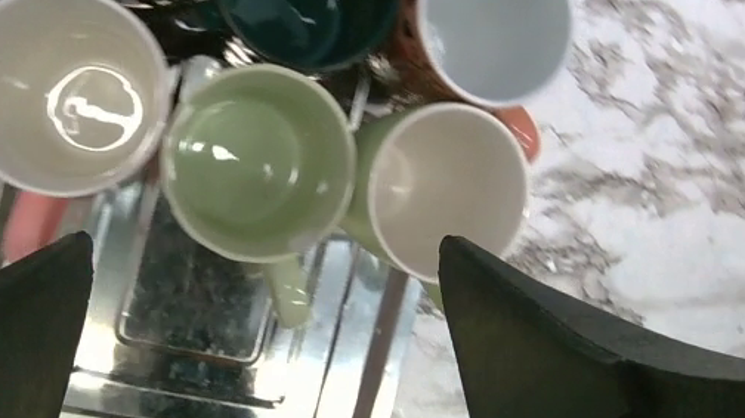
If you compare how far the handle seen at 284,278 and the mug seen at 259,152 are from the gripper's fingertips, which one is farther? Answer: the mug
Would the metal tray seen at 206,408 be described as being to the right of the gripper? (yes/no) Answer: no
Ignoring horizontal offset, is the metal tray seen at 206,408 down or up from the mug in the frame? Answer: down
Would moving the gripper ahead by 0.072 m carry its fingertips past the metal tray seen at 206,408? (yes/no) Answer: yes
